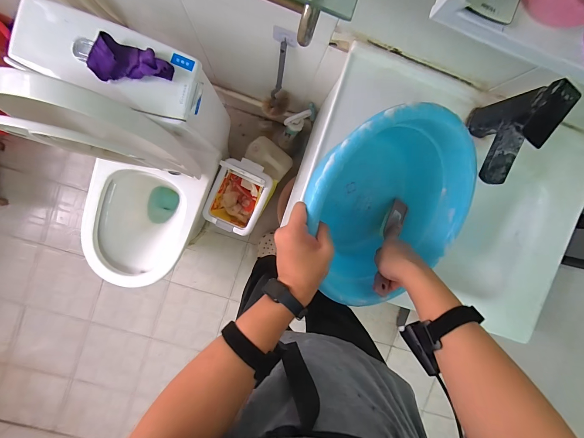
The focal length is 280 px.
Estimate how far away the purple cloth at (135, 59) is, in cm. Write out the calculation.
Opposite edges: (89, 51), (171, 80)
Actual span parallel to the image plane ≈ 17.0 cm
Span in pixels = √((171 − 89)² + (80 − 51)²) = 87 px
Depth = focal length × actual span / span in pixels = 280 × 17.0 / 87 = 54.7 cm
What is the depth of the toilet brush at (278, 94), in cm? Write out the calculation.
Opposite edges: (286, 40), (264, 114)
Actual span parallel to the image plane ≈ 22.0 cm
Span in pixels = √((286 − 264)² + (114 − 40)²) = 77 px
Depth = focal length × actual span / span in pixels = 280 × 22.0 / 77 = 80.0 cm
